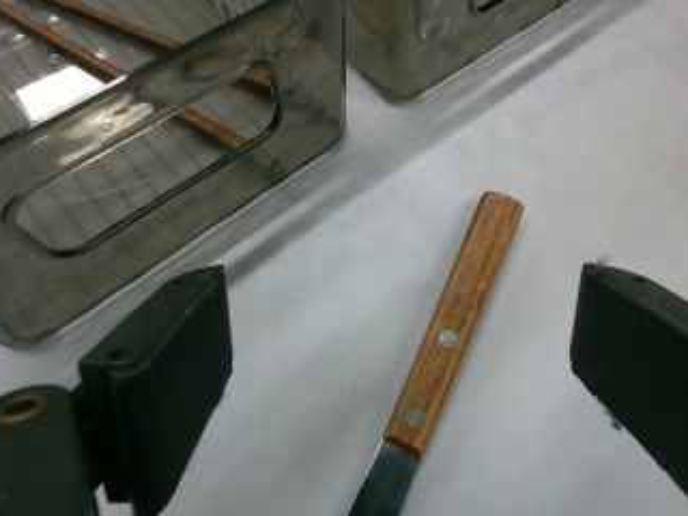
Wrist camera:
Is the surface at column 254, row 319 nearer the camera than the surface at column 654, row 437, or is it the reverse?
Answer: the surface at column 654, row 437
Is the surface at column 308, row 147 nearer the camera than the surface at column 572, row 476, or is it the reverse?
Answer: the surface at column 572, row 476
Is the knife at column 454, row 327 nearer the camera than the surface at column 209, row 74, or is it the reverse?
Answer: the surface at column 209, row 74
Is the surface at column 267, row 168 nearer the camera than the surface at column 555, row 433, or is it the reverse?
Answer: the surface at column 555, row 433
